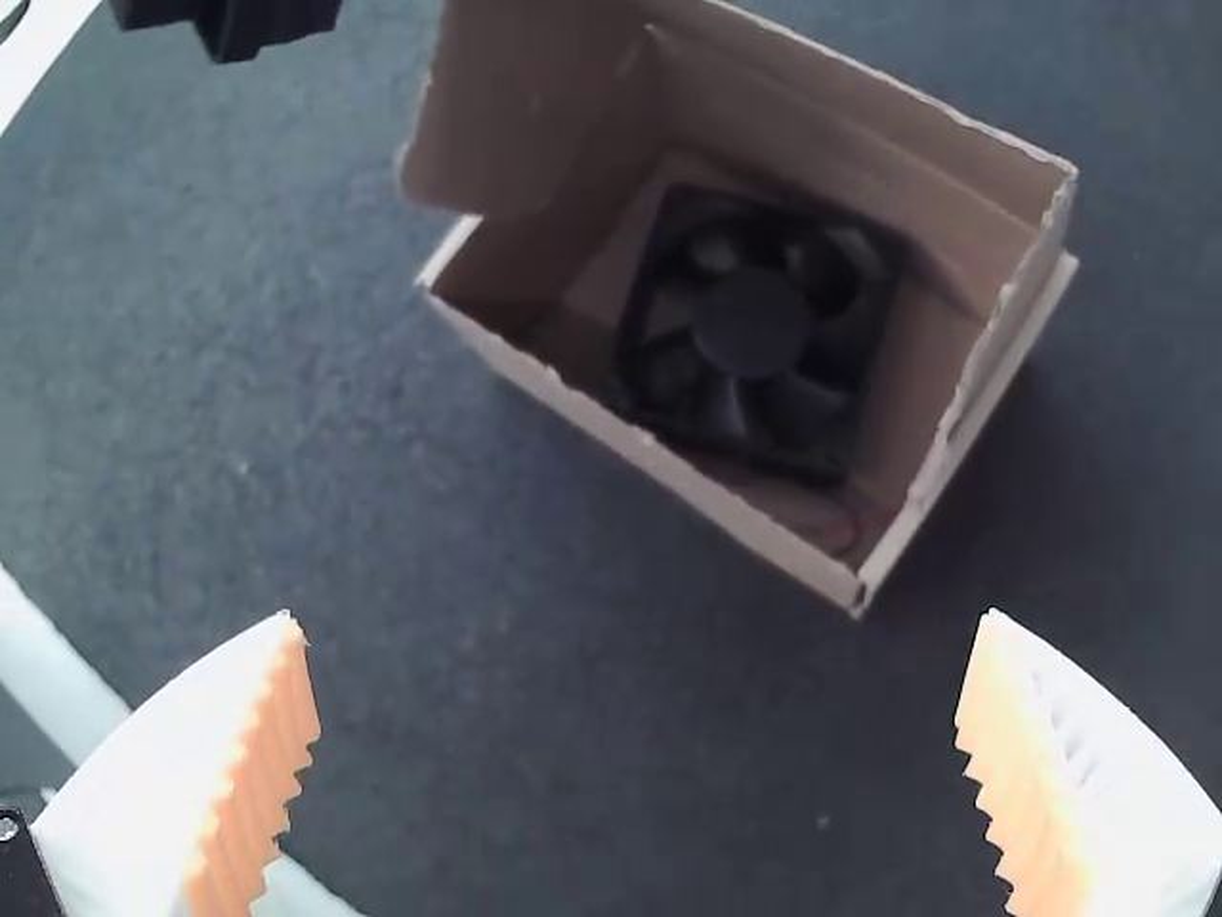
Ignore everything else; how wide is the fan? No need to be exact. Around 9 centimetres.
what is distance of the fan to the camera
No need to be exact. Around 37 centimetres.
